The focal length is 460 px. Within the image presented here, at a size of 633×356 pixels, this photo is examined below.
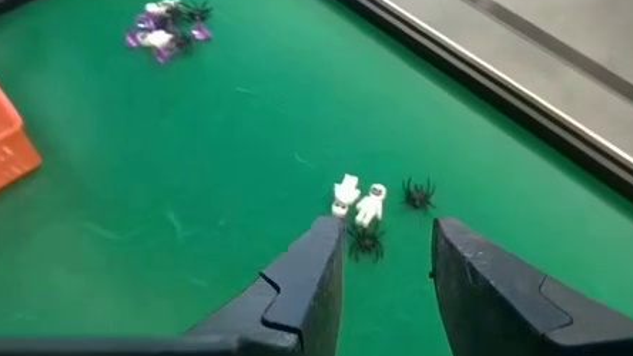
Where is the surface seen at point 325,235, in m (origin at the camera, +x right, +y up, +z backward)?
(0.002, -0.011, -0.093)

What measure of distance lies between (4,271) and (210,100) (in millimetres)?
205

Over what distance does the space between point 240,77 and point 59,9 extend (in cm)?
23.5

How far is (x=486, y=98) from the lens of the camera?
0.410 metres

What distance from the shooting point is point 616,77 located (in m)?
1.521

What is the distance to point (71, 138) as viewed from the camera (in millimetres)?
418

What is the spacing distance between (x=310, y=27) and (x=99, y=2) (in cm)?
23.7

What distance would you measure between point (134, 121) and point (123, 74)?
0.064m

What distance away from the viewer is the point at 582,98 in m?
1.478

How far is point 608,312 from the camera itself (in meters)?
0.062

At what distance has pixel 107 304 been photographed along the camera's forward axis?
13.26 inches

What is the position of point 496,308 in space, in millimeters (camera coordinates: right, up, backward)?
(28, -20, -69)

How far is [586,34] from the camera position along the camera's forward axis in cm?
164.1

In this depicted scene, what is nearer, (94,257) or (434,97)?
(94,257)

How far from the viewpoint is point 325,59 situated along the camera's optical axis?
0.453 m

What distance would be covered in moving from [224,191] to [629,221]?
31.8 cm

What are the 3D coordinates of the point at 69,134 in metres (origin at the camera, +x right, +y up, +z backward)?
(-0.215, 0.038, -0.420)

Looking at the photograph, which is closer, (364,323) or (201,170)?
(364,323)

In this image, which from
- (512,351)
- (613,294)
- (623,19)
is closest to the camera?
(512,351)

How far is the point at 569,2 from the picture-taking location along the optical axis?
5.723 ft

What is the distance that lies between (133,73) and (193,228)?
0.613ft

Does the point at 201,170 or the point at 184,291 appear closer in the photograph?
the point at 184,291

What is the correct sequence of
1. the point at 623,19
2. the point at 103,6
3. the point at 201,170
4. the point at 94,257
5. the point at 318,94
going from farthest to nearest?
the point at 623,19 > the point at 103,6 > the point at 318,94 > the point at 201,170 > the point at 94,257
